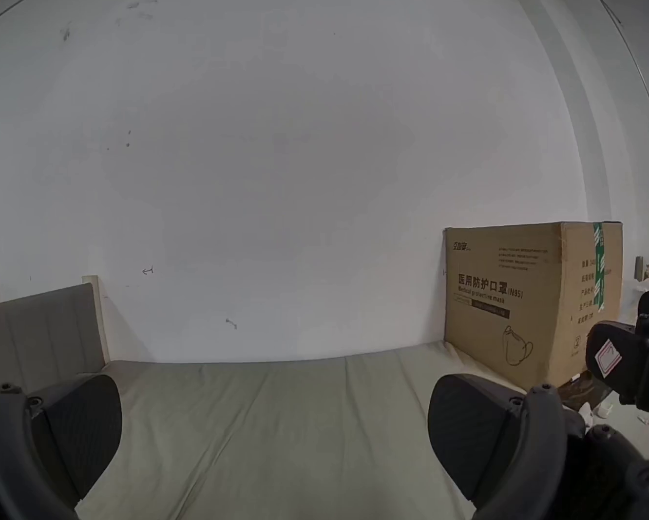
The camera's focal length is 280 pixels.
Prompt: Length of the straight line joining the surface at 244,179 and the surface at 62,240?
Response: around 90.6 centimetres

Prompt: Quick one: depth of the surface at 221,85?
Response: around 95.5 centimetres

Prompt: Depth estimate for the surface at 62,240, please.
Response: around 85.9 centimetres

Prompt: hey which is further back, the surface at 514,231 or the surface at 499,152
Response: the surface at 499,152

